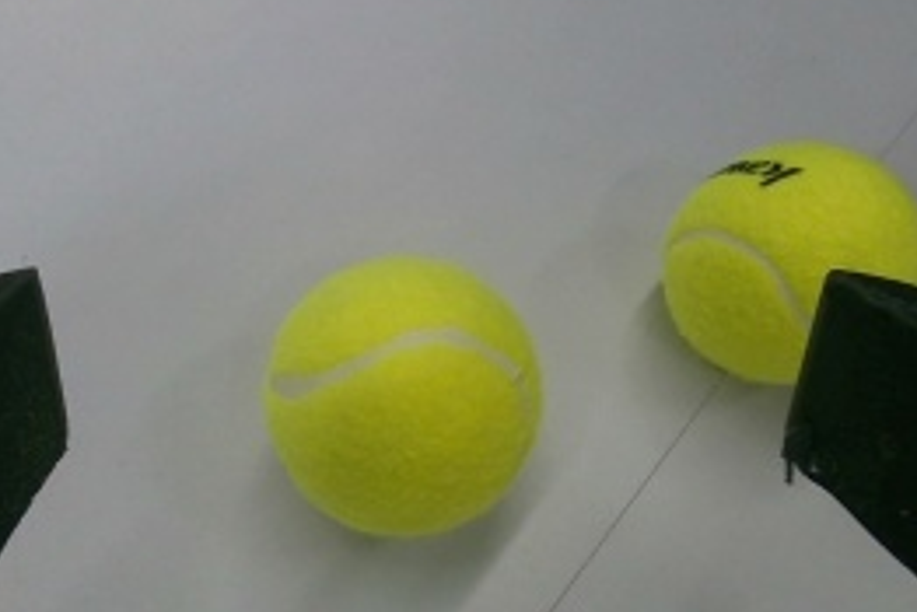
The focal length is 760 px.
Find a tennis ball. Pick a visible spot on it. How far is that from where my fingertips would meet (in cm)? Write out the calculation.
Where the fingertips would meet: at (410, 330), depth ≈ 10.8 cm
Tennis ball: at (400, 375), depth ≈ 15.4 cm
Forward = object depth - fingertip depth = 15.4 - 10.8 = 4.6 cm
Right of the fingertips ≈ 0.0 cm
Down from the fingertips ≈ 0.7 cm
Distance = √(forward² + right² + down²) = √(4.6² + 0.0² + 0.7²) = 4.7 cm
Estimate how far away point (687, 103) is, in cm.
29.1
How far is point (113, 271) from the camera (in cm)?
23.5
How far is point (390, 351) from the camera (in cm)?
15.6
